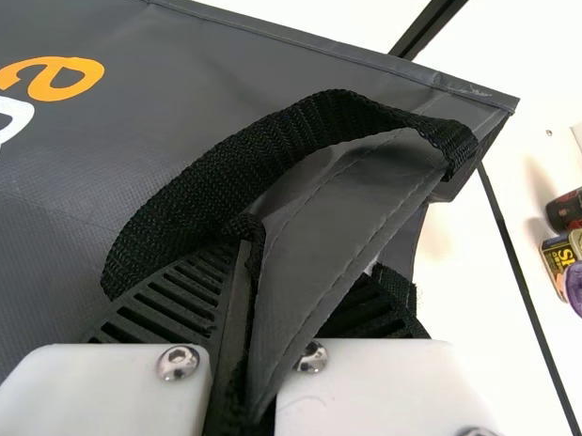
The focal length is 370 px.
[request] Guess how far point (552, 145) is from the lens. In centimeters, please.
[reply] 63.7
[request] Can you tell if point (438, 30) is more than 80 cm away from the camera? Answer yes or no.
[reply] No.
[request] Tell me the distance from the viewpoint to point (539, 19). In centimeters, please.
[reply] 41.4
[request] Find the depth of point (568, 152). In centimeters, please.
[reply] 65.0
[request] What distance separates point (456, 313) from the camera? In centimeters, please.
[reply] 42.5
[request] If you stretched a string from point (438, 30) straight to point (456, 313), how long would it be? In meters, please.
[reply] 0.321
